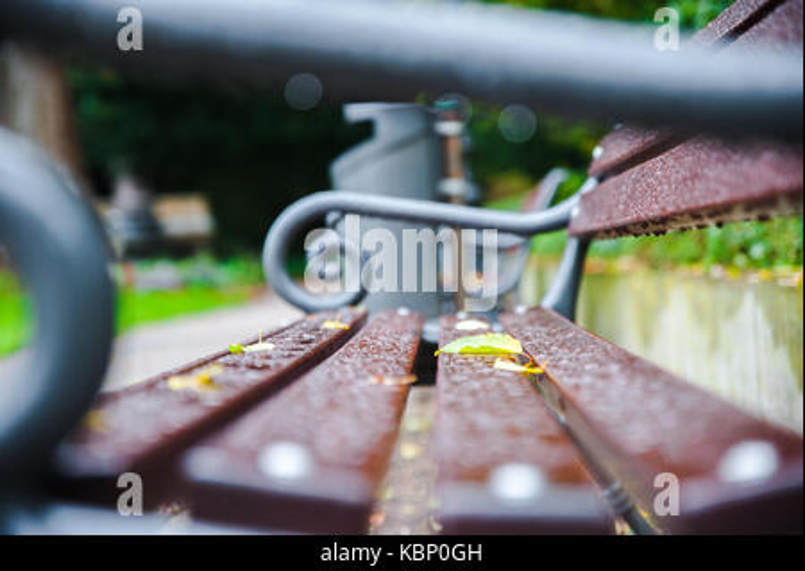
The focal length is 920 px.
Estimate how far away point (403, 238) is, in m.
1.733
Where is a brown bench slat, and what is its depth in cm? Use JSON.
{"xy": [186, 410], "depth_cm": 78.8}
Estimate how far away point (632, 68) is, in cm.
71.8
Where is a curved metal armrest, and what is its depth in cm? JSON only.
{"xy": [392, 213], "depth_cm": 127.8}
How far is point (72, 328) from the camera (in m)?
0.729
